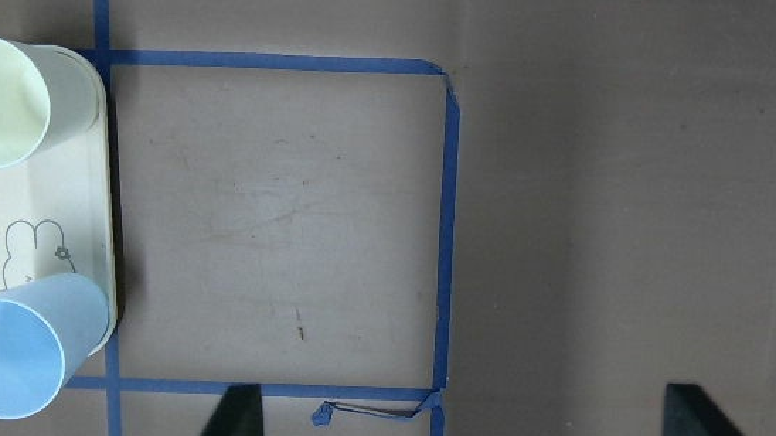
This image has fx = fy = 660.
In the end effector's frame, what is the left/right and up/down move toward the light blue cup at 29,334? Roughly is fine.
Left by 11 inches and down by 4 inches.
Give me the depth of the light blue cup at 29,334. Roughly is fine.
Around 18 inches.
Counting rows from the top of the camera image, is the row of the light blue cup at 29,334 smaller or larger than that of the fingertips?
Smaller.
